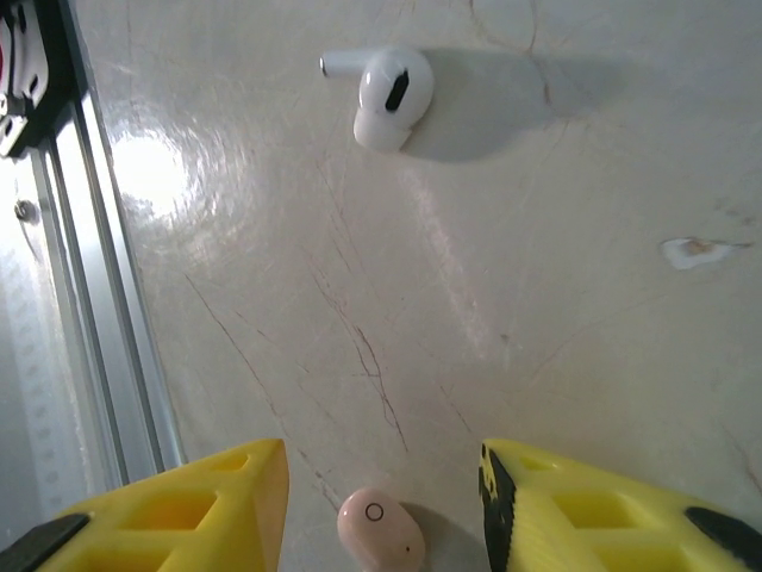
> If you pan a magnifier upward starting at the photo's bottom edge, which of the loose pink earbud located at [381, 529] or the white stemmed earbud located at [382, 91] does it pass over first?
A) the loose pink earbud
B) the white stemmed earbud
A
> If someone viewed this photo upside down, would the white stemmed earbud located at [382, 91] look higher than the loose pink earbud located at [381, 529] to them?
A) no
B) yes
A
